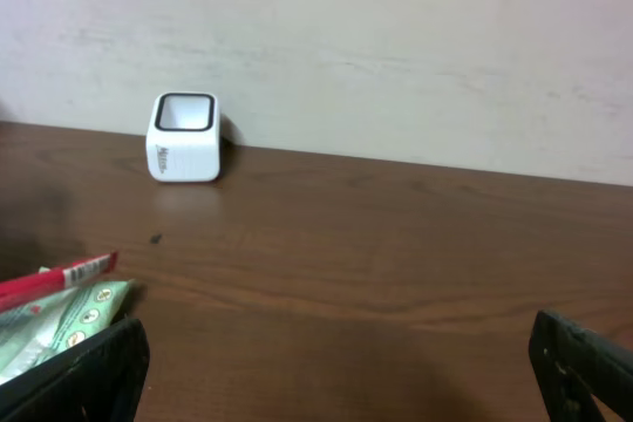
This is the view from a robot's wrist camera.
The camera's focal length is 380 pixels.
Q: How big is the sideways gap from the hand to the pale green packet, and which way (millimeters)? No need to be exact. Don't use digits.
A: two hundred eight millimetres left
Q: How much more must the gripper move forward for its fingers to be level with the pale green packet (millimeters)? No need to be exact. Don't use digits.
A: one hundred twenty-five millimetres
